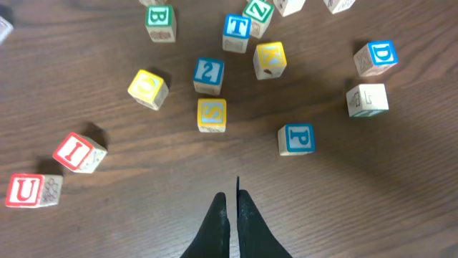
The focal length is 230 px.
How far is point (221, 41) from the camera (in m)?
0.30
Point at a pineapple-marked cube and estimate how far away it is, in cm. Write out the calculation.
Pixel: (148, 89)
Opposite edges: (133, 80), (165, 99)
Size in pixels = √((165 - 133)² + (99 - 80)²) = 37 px
Actual size ≈ 4.0 cm
Distance = focal length · actual size / size in pixels = 230 · 4.0 / 37 = 24.9 cm
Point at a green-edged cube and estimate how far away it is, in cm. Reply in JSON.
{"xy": [159, 20], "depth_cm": 26.6}
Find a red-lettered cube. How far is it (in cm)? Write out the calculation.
Pixel: (80, 153)
Opposite edges: (63, 142), (97, 166)
Size in pixels = √((97 - 63)² + (166 - 142)²) = 42 px
Actual size ≈ 4.1 cm
Distance = focal length · actual size / size in pixels = 230 · 4.1 / 42 = 22.5 cm
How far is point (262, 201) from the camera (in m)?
0.26
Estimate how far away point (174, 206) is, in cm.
25.1
